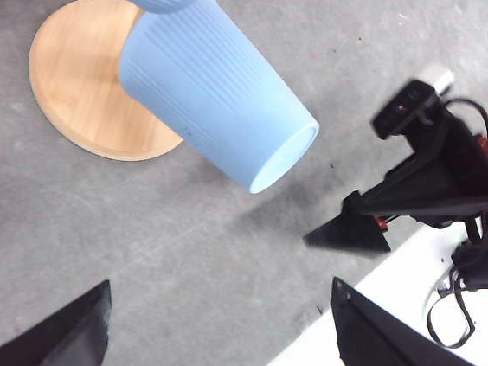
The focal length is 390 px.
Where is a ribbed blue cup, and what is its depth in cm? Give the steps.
Pixel: (189, 64)
Edge pixels: (144, 14), (280, 176)
Span in the image = sqrt((280 - 144)**2 + (176 - 14)**2) = 212 px
Physical span ~ 12.9 cm
Distance from the camera = focal length * physical span / span in the image = 390 * 12.9 / 212 = 23.7 cm
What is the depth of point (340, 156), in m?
0.467
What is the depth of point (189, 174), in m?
0.378
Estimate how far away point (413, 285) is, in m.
0.475
